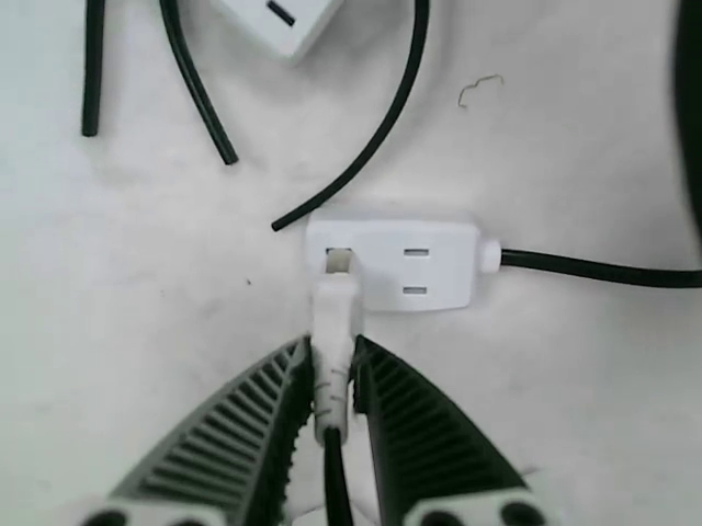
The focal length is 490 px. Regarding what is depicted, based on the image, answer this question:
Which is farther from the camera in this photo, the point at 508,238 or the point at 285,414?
the point at 508,238

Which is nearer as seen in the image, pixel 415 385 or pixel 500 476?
pixel 500 476

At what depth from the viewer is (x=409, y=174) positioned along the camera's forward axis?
0.145 meters

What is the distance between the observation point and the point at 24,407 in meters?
0.179

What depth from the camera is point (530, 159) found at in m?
0.144

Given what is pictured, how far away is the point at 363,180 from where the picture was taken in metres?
0.146

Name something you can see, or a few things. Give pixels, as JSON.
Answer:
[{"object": "white two-prong plug", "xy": [335, 318]}, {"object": "white outlet block", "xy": [406, 264]}]

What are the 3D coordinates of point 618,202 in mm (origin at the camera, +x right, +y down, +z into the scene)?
(79, -18, 148)

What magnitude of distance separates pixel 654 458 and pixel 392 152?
159 millimetres

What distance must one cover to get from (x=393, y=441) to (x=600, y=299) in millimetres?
102

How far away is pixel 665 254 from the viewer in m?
0.154

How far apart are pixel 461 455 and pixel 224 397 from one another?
48 mm

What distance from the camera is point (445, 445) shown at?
0.090 metres

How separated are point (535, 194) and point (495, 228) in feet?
0.050

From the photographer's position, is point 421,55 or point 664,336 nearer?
point 421,55

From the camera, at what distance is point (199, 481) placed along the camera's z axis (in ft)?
0.269

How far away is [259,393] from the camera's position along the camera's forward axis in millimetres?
103

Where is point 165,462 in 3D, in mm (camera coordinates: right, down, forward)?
(-32, 34, 86)
